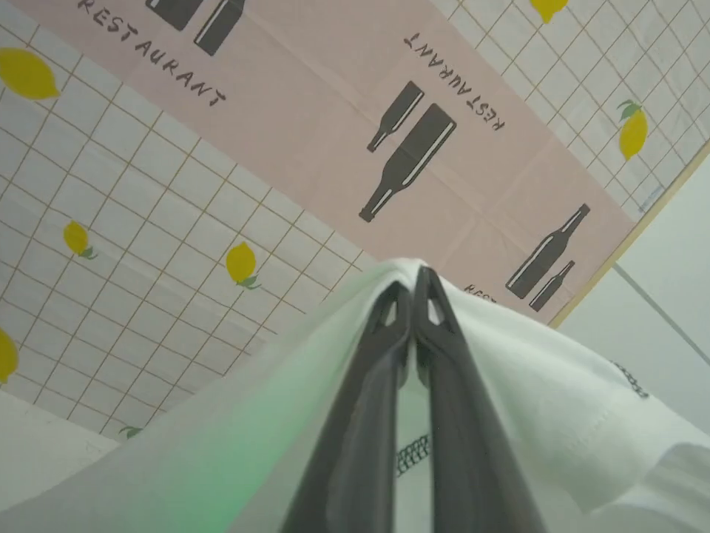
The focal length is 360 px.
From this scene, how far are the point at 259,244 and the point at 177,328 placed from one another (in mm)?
181

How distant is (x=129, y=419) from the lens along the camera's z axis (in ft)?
2.019

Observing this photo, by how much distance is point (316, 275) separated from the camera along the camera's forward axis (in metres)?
0.554

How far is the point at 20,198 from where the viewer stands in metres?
0.514

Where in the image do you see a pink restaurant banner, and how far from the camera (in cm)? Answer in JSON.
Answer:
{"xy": [369, 110], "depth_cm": 48.9}

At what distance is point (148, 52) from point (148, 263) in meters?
0.275

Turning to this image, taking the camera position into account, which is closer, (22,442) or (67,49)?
(67,49)

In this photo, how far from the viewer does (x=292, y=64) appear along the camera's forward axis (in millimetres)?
471

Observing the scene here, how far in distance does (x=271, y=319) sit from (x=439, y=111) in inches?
15.41

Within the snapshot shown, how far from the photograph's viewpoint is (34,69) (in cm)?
46.7

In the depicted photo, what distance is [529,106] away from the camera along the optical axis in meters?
0.493

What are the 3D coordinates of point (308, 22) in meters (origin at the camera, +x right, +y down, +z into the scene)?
(-0.059, -0.309, 0.454)

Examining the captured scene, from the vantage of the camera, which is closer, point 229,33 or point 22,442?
point 229,33

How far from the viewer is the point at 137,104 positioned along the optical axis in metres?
0.483

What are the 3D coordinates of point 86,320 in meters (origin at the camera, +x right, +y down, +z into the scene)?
(-0.391, 0.079, 0.567)

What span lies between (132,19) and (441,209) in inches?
18.20

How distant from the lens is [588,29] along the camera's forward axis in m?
0.465

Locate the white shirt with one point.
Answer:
(561,415)
